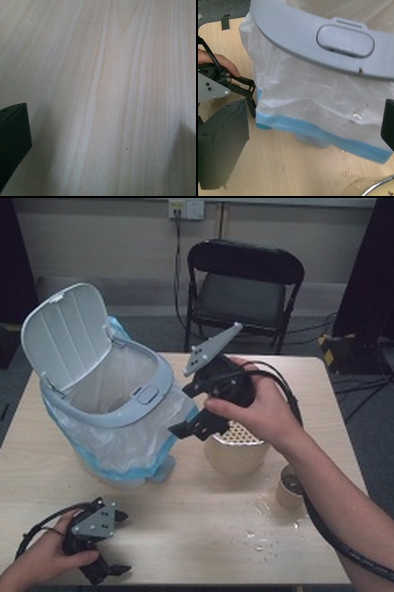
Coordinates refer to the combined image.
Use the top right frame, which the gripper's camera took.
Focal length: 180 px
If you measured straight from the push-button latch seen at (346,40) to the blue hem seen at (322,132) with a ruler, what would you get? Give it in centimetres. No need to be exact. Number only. 9
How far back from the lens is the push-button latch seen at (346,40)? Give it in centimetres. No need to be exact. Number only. 13
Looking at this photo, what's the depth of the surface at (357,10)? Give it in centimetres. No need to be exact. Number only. 27
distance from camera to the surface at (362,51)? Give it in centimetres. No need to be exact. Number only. 12
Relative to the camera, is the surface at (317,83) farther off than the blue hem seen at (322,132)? no
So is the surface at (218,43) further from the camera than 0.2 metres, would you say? yes
